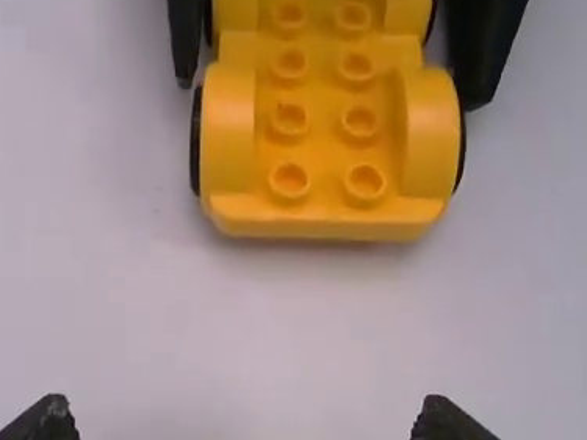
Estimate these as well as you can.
[INFO] 3D dist the orange-yellow plastic wheeled chassis at column 320, row 93 to the spot at column 459, row 64 (inches): 1.9
[INFO] closer one (the spot at column 443, row 49, the spot at column 119, row 210): spot at column 119, row 210
[INFO] Euclidean the spot at column 136, row 69–the spot at column 168, row 407 (inches): 3.7
[INFO] the spot at column 459, row 64 camera range (inches): 6.6
[INFO] est. distance the spot at column 316, row 93 to the spot at column 119, row 210 (inches): 2.2
